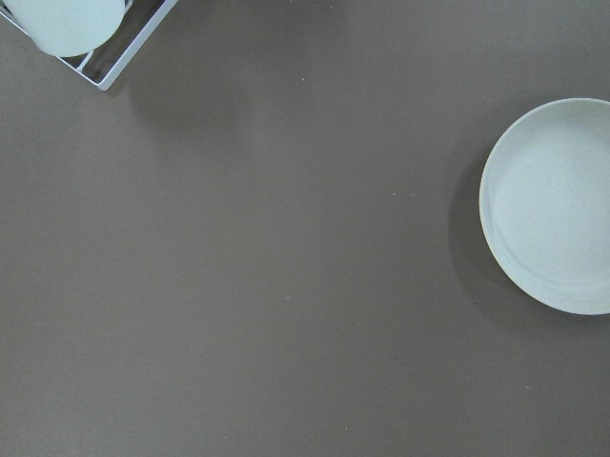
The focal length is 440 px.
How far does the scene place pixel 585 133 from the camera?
0.426 metres

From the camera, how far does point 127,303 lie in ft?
1.353

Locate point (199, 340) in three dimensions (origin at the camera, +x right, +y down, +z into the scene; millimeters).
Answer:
(-98, 102, 412)

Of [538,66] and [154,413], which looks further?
[538,66]

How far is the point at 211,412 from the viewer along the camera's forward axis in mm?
409

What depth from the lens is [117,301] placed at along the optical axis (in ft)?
1.353

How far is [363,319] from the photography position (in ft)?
1.368

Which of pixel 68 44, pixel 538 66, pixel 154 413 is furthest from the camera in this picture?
pixel 538 66

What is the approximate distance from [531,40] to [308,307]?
34.2 cm

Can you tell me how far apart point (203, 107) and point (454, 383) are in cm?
35.3

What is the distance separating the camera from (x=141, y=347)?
1.347 ft

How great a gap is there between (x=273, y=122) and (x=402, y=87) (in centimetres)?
13.0

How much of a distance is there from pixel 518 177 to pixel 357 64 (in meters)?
0.189

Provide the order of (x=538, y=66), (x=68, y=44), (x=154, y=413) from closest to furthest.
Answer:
(x=68, y=44)
(x=154, y=413)
(x=538, y=66)

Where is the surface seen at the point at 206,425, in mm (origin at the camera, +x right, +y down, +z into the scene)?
(-91, 179, 408)

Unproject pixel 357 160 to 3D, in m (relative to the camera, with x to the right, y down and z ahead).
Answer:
(0.050, -0.068, 0.426)

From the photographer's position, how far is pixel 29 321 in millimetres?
409

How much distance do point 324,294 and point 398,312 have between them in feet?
0.237

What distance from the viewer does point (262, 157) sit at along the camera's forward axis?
1.389ft

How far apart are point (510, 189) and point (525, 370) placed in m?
0.172

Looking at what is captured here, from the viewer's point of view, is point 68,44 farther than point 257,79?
No

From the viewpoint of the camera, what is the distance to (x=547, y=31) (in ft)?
1.436
